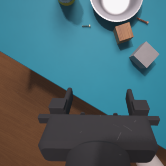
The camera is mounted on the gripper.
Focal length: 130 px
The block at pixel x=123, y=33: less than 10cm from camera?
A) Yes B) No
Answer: B
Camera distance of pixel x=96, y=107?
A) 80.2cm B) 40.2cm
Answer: B
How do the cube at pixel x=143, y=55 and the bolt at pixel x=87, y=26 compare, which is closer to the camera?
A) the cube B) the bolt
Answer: A
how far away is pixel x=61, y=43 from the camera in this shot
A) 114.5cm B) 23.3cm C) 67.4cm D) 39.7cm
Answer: D
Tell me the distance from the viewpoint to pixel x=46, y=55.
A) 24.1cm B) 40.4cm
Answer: B
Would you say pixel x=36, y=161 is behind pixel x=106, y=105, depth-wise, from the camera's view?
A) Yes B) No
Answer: A
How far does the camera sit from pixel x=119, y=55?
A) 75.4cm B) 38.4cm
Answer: B
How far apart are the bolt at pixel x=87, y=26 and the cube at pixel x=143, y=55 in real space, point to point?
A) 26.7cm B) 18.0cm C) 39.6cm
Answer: B
